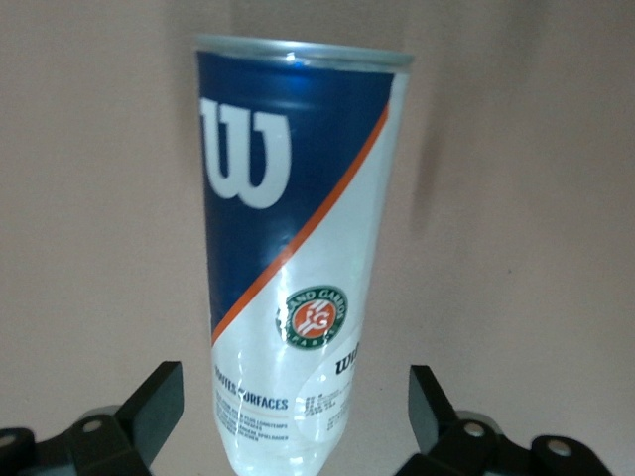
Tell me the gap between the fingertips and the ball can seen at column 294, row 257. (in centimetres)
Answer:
Roughly 6.7 cm.
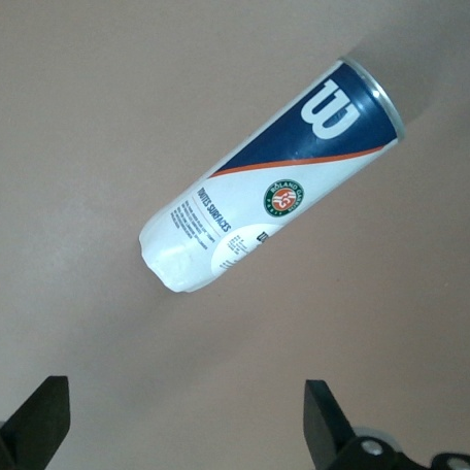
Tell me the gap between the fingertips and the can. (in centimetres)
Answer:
Roughly 16.7 cm.
